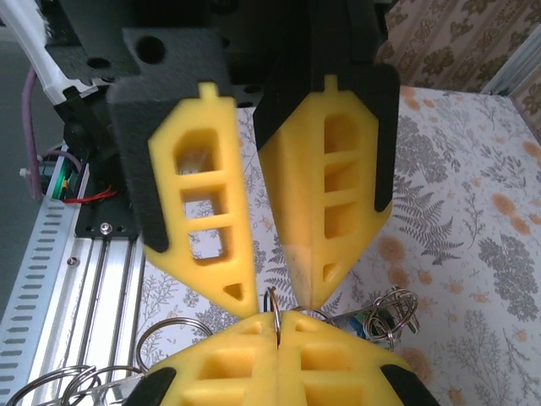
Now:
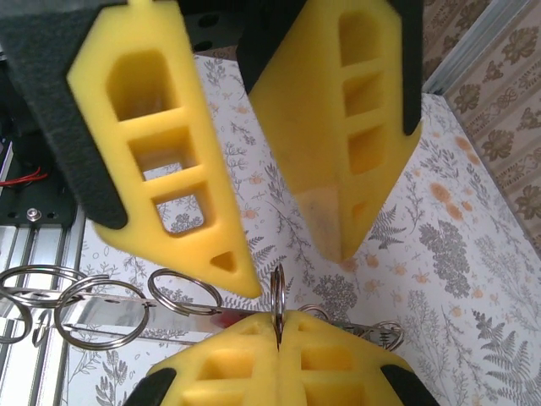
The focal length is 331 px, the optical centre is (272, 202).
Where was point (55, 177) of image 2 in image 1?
[123, 193]
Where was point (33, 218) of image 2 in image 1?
[105, 232]
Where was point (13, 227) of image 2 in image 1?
[90, 239]
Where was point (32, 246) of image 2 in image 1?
[104, 256]
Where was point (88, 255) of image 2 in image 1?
[151, 265]
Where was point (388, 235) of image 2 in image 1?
[443, 250]
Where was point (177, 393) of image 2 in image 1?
on the gripper
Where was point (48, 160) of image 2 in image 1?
[118, 178]
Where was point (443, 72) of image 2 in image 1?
[509, 70]
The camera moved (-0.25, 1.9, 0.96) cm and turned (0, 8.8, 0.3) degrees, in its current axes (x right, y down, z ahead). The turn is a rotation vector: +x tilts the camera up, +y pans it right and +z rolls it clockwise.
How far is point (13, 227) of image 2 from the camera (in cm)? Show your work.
Match in image 1: (90, 239)
Lens distortion: small
Corrected for the turn = (90, 239) rotated by (0, -8.8, -0.3) degrees = (17, 244)
Shift in y = 244 − 227 = 17 px
Pixels from centre = 244 − 202 = 42 px
Depth = (focal length × move down − pixels from centre × move ahead) ÷ shift = (331 × 1.9 − 42 × 0.96) ÷ 17 = (628.9 − 40.32) ÷ 17 = 588.58 ÷ 17 = 34.6 cm
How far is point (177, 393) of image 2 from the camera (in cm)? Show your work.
Match in image 1: it moves with the camera, so can't triangulate
Estimated depth ≈ 5.6 cm
